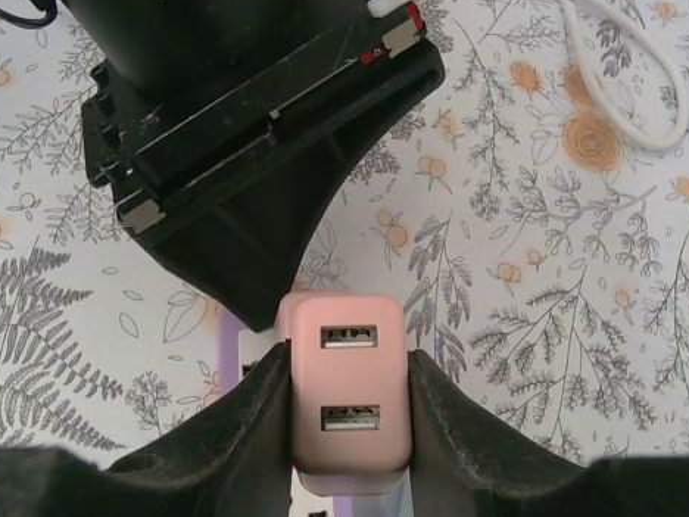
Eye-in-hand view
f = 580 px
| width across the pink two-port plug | 2.5 cm |
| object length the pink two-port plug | 4.3 cm |
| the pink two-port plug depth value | 12.0 cm |
